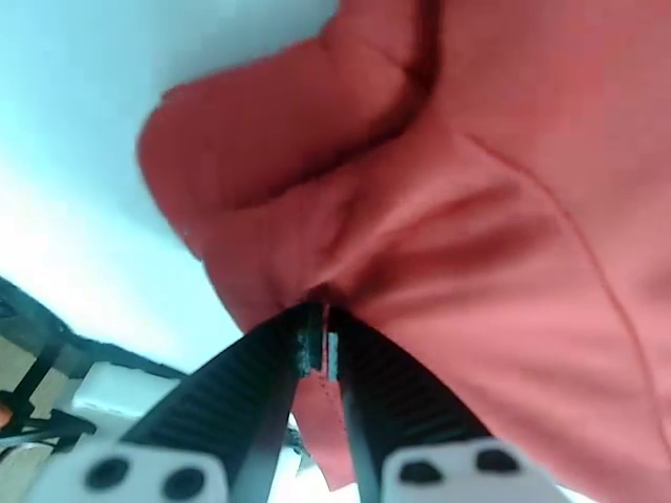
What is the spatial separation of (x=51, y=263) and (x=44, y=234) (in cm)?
1.5

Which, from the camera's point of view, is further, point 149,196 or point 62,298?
point 62,298

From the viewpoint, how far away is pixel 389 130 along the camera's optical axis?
85mm

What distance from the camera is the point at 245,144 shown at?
3.55 inches

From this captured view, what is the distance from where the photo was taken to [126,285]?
0.140 metres

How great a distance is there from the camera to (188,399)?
3.68 inches

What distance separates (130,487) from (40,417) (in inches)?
6.60

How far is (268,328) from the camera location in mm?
116

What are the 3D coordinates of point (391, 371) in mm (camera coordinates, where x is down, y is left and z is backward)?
(26, -10, -103)

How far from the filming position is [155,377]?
0.183m

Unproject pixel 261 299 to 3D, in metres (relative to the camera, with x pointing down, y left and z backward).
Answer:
(0.012, 0.021, -0.119)

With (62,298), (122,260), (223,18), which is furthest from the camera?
(62,298)

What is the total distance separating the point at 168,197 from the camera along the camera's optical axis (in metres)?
0.103

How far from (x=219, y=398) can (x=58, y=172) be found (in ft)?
0.209

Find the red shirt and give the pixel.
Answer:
[439,210]

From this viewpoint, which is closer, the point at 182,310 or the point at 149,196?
the point at 149,196

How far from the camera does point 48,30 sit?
8.0 cm

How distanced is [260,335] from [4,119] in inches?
2.83
